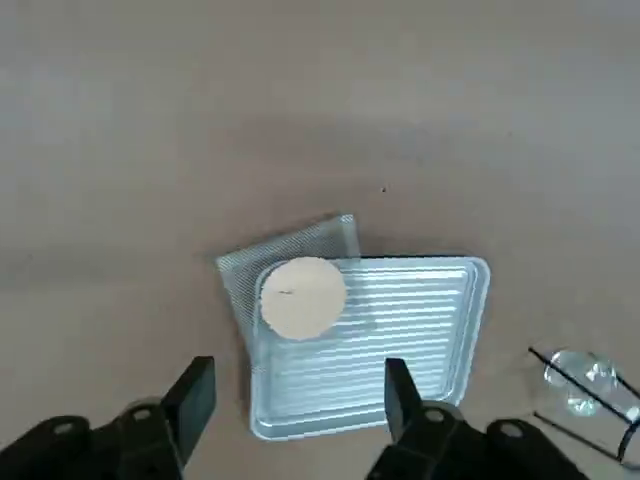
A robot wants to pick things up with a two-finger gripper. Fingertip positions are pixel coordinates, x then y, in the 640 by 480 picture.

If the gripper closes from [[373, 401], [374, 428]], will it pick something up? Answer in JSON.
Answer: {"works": true}

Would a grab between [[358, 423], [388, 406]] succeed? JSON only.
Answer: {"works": false, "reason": "too_narrow"}

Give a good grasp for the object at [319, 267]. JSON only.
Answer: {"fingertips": [[367, 285], [368, 236]]}

